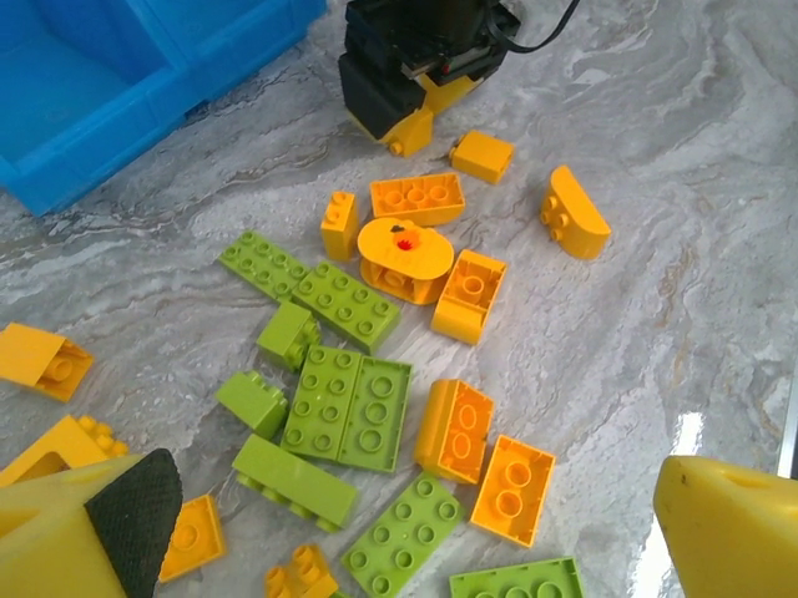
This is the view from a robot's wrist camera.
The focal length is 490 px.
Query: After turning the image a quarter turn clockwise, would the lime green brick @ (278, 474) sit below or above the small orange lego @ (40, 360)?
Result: Below
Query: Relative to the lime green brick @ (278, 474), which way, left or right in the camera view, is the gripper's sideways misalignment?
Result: Right
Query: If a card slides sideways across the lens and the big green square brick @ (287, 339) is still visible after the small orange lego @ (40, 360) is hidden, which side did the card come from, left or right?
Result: Left
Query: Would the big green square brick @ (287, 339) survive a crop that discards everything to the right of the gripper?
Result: Yes
